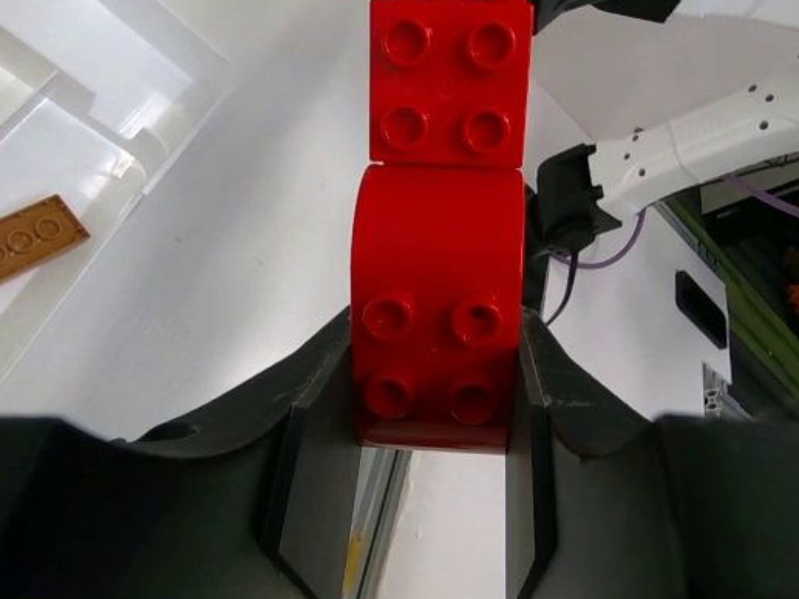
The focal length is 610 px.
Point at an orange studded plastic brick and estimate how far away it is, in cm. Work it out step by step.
Position in the image: (20, 241)
Edges: (8, 215), (32, 265)
Size in the image = sqrt((32 - 8)^2 + (265 - 215)^2) = 55 px
Real size ≈ 3.2 cm
Depth = focal length * real size / size in the image = 610 * 3.2 / 55 = 35.5 cm
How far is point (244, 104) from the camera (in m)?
0.50
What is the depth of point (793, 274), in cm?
433.4
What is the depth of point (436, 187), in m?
0.12
